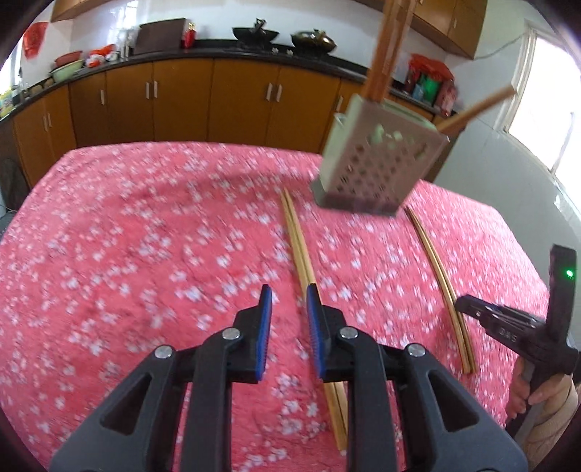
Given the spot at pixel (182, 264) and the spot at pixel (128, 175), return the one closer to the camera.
The spot at pixel (182, 264)

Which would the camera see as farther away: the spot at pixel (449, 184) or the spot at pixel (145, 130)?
The spot at pixel (449, 184)

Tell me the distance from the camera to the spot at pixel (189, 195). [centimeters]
About 23.6 centimeters

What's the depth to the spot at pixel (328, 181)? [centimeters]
About 25.2 centimeters

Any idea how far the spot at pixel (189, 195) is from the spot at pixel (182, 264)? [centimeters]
About 9.6 centimeters

